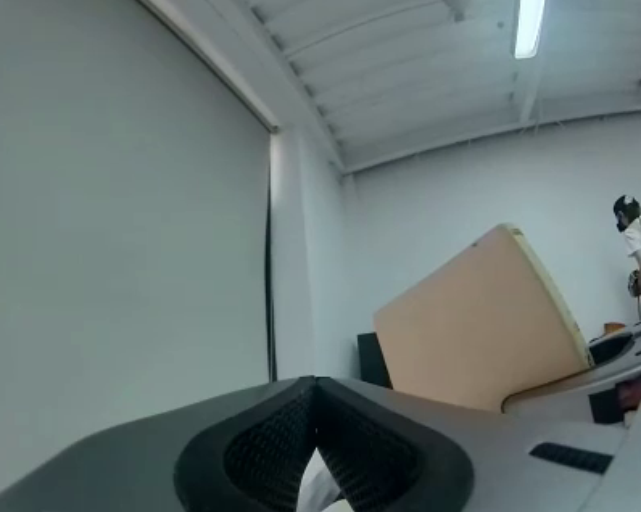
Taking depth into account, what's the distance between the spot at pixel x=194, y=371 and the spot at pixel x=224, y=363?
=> 7 inches
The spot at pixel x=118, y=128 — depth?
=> 26 inches
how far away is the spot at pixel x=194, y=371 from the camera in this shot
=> 32 inches
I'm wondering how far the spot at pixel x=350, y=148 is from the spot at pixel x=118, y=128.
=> 90 inches
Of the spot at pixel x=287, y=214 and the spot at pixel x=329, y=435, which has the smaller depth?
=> the spot at pixel x=329, y=435
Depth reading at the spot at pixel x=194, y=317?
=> 34 inches
